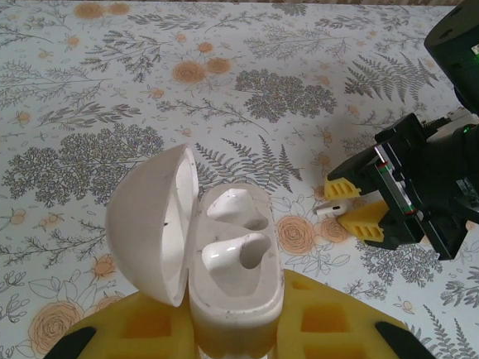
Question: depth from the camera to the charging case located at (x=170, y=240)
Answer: The charging case located at (x=170, y=240) has a depth from the camera of 6.3 cm.

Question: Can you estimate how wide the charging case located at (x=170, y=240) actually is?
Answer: The charging case located at (x=170, y=240) has a width of 4.4 cm.

